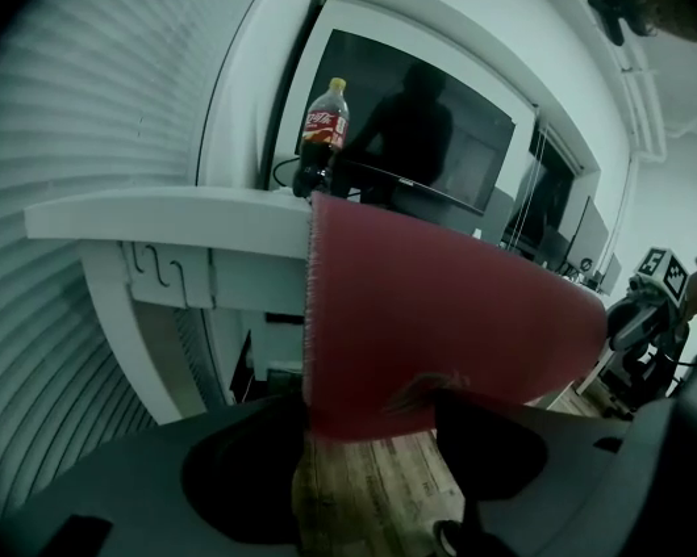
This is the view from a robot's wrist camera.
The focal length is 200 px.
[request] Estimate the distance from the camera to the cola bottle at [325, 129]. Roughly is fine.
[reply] About 32 cm from the camera.
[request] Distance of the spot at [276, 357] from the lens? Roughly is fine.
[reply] I'd estimate 81 cm.
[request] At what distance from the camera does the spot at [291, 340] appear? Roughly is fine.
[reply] Maybe 80 cm.
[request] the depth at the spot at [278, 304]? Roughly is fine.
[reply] That's 13 cm.
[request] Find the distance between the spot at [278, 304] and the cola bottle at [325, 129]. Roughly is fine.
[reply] It's about 35 cm.
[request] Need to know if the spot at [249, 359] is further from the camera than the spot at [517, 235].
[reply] No
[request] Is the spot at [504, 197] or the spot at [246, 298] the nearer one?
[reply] Looks like the spot at [246, 298].
